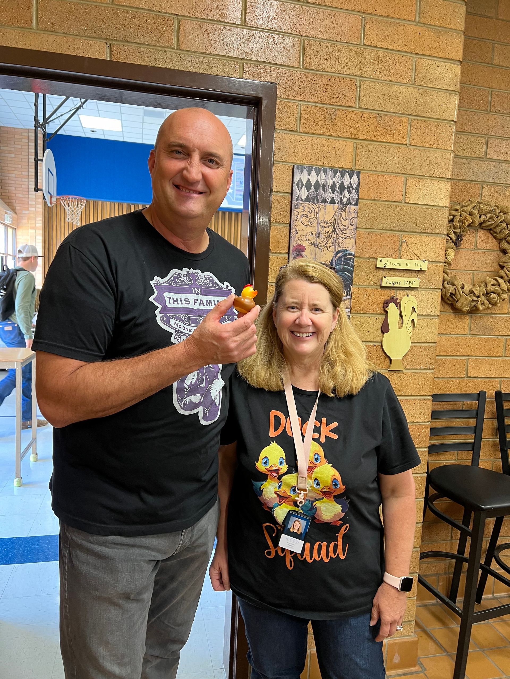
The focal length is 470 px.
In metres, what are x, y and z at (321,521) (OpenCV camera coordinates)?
(0.18, 0.49, 1.26)

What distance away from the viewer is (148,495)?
3.92ft

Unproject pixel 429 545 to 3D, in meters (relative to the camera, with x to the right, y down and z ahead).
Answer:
(0.97, 1.14, 2.60)

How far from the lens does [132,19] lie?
62.7 inches

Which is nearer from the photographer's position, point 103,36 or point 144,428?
point 144,428

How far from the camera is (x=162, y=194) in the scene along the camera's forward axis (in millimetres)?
1208

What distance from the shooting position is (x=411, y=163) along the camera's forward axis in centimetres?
191

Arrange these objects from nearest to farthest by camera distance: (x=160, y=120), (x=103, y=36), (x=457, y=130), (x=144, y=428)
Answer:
(x=144, y=428)
(x=103, y=36)
(x=457, y=130)
(x=160, y=120)

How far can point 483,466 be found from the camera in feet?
8.80

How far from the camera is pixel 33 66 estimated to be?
1540 mm

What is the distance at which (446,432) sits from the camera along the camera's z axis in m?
2.44

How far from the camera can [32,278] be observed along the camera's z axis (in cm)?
512

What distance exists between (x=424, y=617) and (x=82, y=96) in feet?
9.55

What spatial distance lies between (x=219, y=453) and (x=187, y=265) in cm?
59

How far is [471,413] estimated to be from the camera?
2523mm

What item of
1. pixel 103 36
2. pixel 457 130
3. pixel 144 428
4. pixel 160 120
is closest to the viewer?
pixel 144 428

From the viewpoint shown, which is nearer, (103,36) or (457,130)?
(103,36)

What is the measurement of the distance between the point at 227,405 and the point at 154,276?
0.42m

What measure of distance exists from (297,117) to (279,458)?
4.14 feet

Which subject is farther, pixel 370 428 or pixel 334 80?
pixel 334 80

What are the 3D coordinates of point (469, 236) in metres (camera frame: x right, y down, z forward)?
(1.15, -0.55, 2.52)

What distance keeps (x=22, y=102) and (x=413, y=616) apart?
310 inches

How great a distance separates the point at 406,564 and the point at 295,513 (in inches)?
14.7
